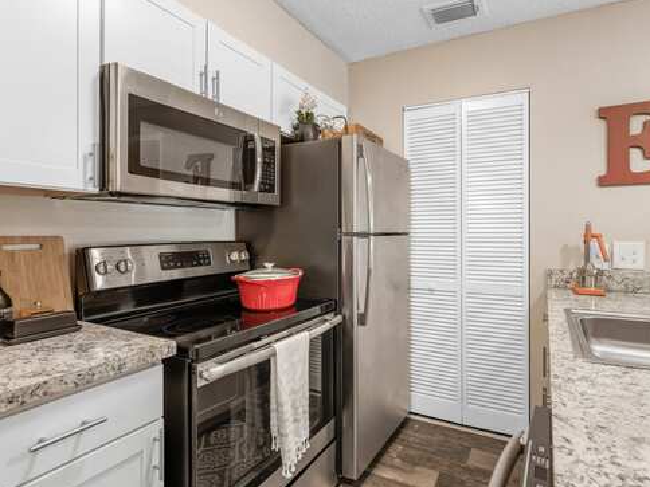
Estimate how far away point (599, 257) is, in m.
2.045
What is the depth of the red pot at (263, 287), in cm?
155.6
